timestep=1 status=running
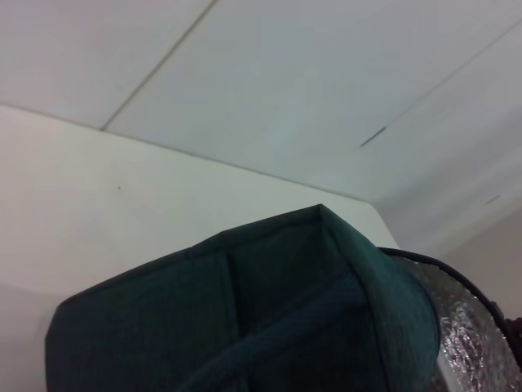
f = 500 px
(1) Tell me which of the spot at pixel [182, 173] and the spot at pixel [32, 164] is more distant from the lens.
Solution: the spot at pixel [182, 173]
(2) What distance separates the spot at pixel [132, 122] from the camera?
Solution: 48.5 centimetres, roughly.
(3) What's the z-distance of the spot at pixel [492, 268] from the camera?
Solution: About 160.7 centimetres.
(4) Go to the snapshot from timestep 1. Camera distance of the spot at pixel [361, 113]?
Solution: 64.9 centimetres from the camera.
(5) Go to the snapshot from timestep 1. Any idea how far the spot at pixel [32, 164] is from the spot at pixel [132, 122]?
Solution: I get 11.8 centimetres.
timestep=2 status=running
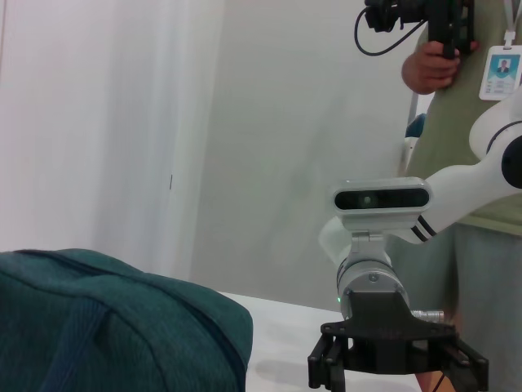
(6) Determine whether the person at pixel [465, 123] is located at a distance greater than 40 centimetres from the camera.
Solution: yes
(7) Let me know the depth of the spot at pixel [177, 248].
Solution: Around 151.7 centimetres.
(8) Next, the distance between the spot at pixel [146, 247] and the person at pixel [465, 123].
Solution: Somewhere around 77.6 centimetres.
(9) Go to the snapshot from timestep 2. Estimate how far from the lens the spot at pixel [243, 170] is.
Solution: Depth: 171.5 centimetres.
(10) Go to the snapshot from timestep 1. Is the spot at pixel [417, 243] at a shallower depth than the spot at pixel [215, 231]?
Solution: no
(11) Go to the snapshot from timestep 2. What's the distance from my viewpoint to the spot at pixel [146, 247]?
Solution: 124.0 centimetres.
